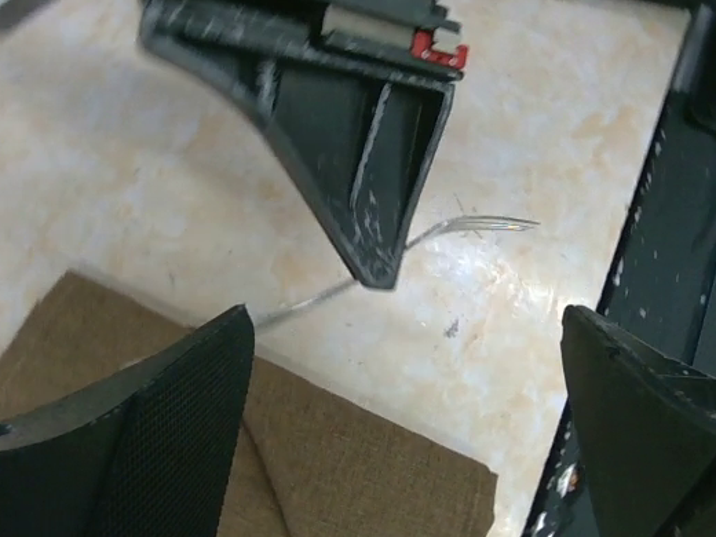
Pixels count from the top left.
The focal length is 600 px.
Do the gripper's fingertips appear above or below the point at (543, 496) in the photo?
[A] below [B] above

B

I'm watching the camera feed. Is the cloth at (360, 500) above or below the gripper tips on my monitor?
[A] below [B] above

A

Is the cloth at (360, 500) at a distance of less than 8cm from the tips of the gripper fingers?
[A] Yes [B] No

B

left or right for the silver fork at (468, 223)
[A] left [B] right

B

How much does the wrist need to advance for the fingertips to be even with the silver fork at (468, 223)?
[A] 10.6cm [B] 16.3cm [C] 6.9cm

B

